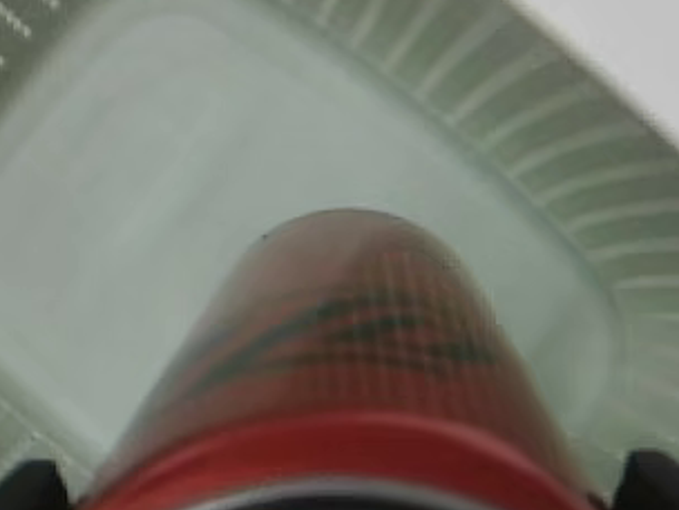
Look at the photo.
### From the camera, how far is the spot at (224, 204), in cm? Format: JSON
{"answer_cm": 30}

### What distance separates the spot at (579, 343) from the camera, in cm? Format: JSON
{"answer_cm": 31}

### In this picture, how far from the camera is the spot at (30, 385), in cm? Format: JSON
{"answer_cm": 30}

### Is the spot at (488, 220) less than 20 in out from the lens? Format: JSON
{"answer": true}

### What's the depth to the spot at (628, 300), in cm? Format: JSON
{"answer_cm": 29}

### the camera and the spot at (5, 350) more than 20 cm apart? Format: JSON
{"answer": true}

